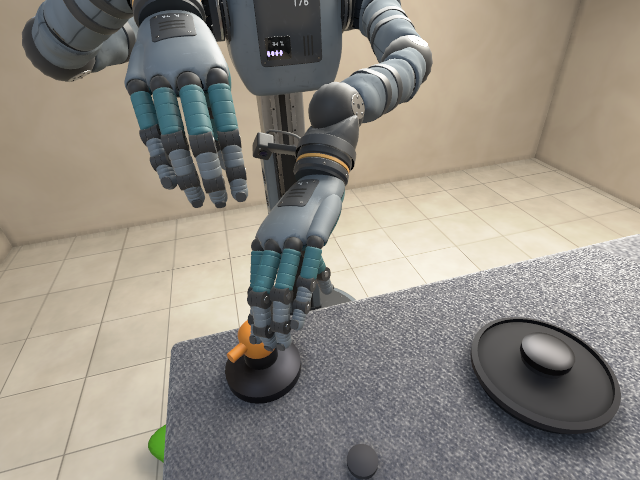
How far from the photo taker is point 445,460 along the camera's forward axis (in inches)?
18.76

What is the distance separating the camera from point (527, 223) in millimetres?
2190

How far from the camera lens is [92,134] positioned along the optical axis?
202.5cm

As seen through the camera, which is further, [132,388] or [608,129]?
[608,129]

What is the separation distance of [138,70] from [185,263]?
1857 millimetres

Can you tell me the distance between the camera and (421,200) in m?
2.478

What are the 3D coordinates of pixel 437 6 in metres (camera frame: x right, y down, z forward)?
(0.682, -1.355, 2.157)

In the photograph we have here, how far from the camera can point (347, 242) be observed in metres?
2.113

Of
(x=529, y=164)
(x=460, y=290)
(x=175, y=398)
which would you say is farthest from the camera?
(x=529, y=164)

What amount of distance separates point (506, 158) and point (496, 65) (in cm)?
73.8

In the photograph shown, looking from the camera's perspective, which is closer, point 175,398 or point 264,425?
point 264,425

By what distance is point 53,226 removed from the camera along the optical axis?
223.1 cm

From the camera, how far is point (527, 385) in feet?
1.725

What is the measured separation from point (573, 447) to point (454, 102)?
7.980 ft

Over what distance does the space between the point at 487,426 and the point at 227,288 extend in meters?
1.490

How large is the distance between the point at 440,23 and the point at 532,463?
2390 millimetres

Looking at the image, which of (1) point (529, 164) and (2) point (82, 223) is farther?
(1) point (529, 164)

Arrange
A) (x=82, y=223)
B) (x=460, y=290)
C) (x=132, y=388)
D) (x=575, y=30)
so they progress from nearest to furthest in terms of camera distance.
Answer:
(x=460, y=290), (x=132, y=388), (x=82, y=223), (x=575, y=30)

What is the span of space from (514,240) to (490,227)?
16.1 centimetres

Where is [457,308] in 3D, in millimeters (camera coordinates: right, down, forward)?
(257, 128, 695)

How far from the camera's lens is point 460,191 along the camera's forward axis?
8.390 ft

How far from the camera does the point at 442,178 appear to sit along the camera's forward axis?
273.7 cm

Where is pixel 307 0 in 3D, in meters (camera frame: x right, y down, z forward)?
(-0.023, -0.443, 0.688)
